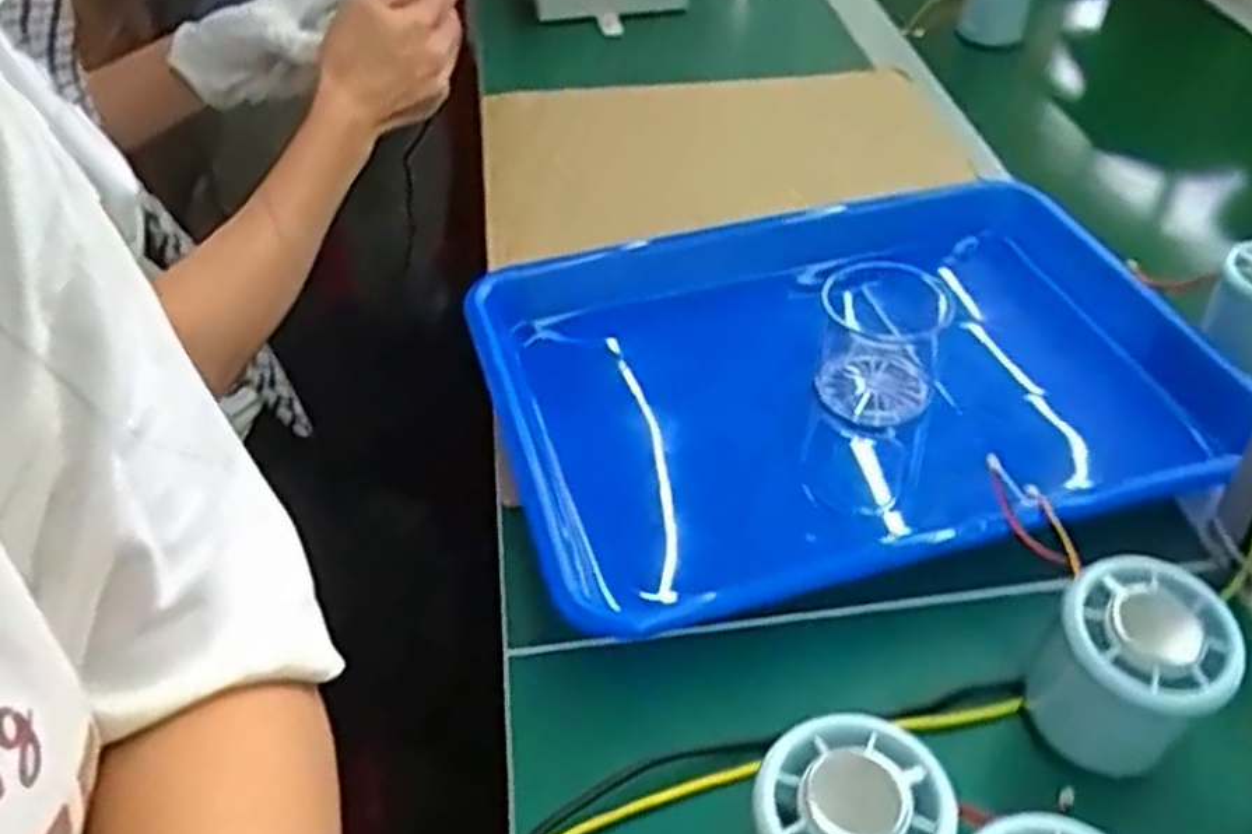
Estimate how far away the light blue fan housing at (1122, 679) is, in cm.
35.9
